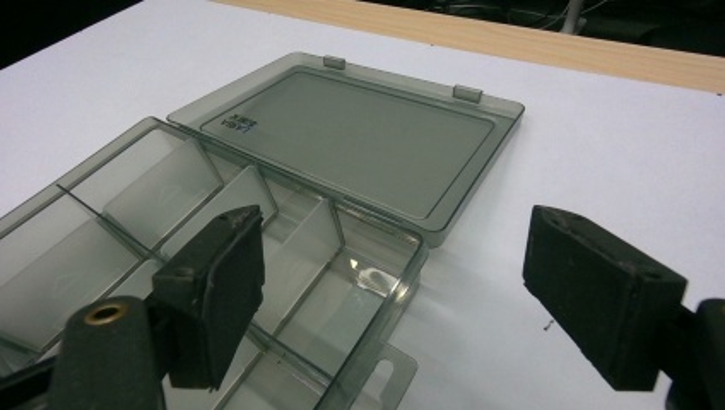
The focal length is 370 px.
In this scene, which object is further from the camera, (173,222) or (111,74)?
(111,74)

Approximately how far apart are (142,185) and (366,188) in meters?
0.122

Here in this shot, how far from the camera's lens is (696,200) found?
0.633ft

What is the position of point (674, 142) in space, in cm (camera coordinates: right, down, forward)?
(18.7, -3.7, 21.9)

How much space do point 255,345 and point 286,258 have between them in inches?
1.74

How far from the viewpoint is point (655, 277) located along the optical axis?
0.064 meters

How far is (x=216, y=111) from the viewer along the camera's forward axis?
0.908 feet

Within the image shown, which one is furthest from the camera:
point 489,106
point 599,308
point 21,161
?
point 21,161

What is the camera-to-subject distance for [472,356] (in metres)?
0.160

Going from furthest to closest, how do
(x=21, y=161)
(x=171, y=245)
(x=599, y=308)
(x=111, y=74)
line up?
(x=111, y=74), (x=21, y=161), (x=171, y=245), (x=599, y=308)

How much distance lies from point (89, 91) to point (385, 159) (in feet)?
0.997

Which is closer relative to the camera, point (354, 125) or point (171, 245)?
point (171, 245)

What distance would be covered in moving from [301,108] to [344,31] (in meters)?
0.128

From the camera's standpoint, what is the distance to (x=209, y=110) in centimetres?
29.0

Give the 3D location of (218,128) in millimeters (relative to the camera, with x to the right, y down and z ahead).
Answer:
(-97, -52, 252)

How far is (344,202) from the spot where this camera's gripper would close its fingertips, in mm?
60

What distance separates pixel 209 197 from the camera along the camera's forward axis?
0.764ft

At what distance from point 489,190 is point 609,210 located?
0.062 meters

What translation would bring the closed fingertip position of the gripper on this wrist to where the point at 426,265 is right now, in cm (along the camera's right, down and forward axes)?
(2.4, 2.2, 7.7)

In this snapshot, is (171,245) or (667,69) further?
(667,69)

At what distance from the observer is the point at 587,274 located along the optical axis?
0.245ft

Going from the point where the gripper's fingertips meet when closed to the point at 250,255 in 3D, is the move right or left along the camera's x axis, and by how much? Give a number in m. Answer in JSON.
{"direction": "left", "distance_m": 0.034}

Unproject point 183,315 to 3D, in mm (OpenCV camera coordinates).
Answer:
(-30, 19, 63)

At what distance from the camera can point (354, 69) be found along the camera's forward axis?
304 mm

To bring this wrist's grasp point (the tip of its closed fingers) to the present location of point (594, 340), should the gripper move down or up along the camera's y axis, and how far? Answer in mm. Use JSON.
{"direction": "down", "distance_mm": 19}

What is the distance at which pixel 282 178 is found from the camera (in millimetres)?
188

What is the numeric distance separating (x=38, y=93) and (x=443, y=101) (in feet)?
1.253
